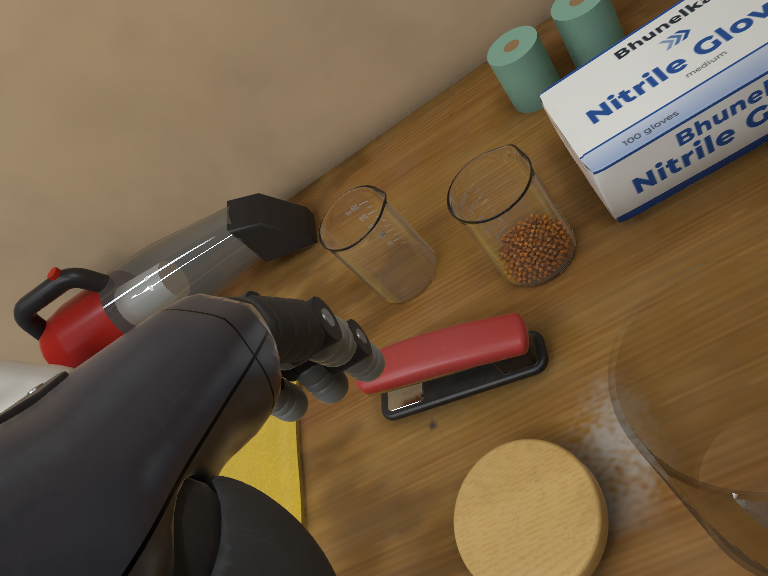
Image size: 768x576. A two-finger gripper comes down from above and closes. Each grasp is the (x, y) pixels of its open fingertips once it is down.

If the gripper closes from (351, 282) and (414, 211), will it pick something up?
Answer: Yes

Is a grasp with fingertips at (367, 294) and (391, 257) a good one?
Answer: No

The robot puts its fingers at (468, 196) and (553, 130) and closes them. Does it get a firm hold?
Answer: No

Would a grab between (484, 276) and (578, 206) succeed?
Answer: No

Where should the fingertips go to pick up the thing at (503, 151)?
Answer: [[457, 241], [553, 173]]

